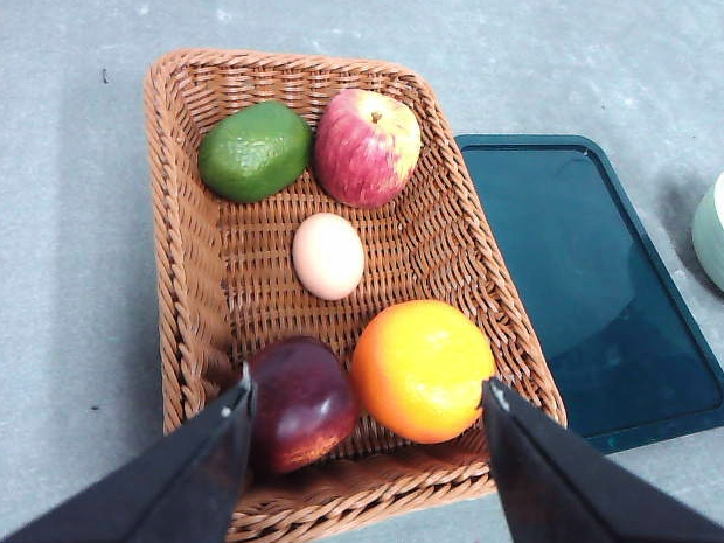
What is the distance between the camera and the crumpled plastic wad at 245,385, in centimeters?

no crumpled plastic wad in view

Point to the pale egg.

328,255

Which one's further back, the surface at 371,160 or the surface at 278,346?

surface at 371,160

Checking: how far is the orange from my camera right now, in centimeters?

27

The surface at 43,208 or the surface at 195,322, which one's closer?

surface at 195,322

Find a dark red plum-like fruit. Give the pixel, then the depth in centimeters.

298,403, 25 cm

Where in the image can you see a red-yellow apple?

368,146

